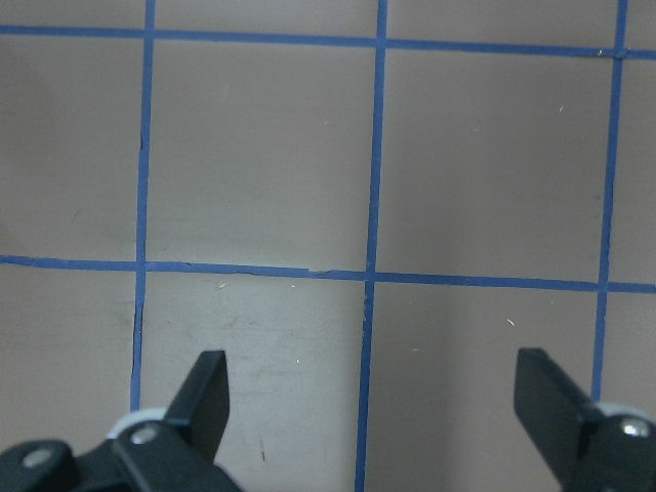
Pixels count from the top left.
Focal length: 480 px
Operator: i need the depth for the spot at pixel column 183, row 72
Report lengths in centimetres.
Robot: roughly 49.6 centimetres
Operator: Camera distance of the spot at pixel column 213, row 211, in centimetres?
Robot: roughly 49.8 centimetres
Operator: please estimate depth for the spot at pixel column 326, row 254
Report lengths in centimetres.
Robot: roughly 49.7 centimetres
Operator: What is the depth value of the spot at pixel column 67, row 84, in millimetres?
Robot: roughly 498 millimetres
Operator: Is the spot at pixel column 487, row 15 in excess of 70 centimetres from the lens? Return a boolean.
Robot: false
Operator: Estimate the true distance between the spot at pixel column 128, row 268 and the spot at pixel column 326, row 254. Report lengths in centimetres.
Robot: roughly 20.7 centimetres
